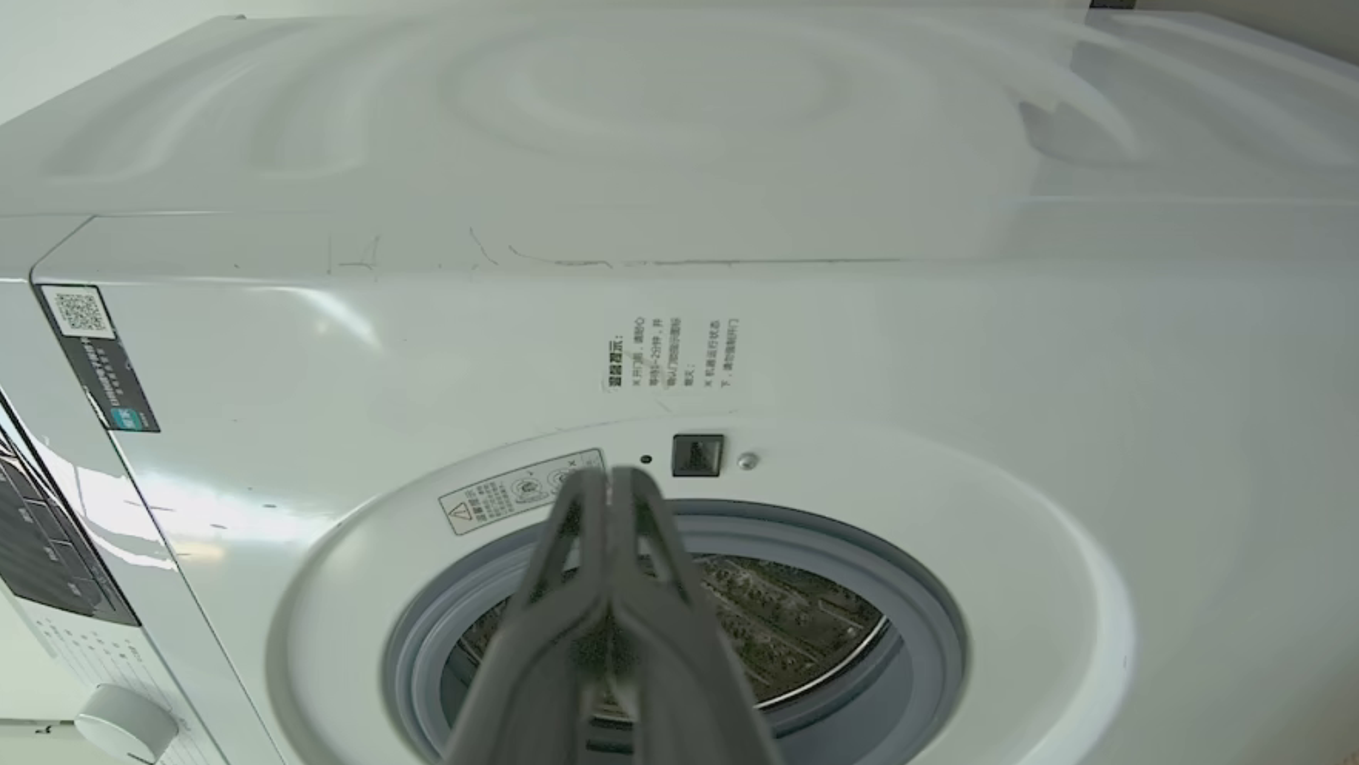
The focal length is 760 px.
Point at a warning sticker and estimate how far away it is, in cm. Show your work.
Pixel: (669, 352)
Endpoints: (607, 352), (739, 356)
Span in pixels = √((739 − 607)² + (356 − 352)²) = 132 px
True span ≈ 4.9 cm
Distance = focal length × true span ÷ span in pixels = 760 × 4.9 ÷ 132 = 28.2 cm
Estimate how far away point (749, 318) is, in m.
0.270
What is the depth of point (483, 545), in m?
0.373
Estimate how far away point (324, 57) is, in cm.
51.4
